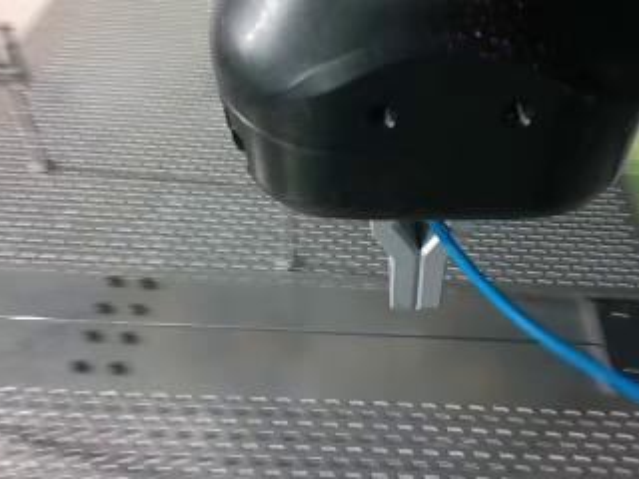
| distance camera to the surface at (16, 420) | 485 millimeters |
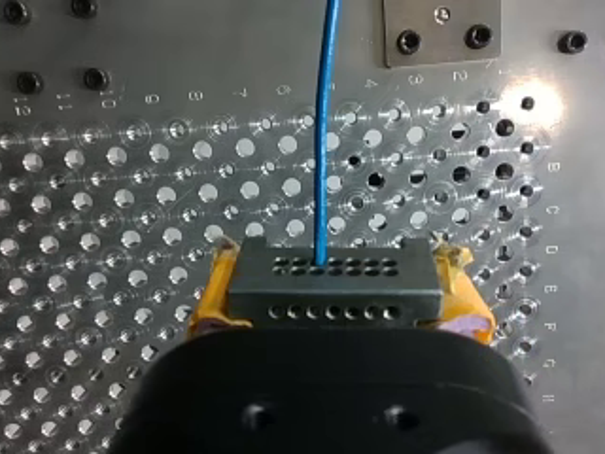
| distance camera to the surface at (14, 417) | 311 millimeters |
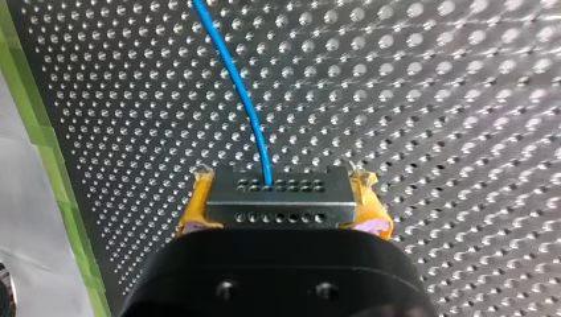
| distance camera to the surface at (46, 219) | 565 millimeters |
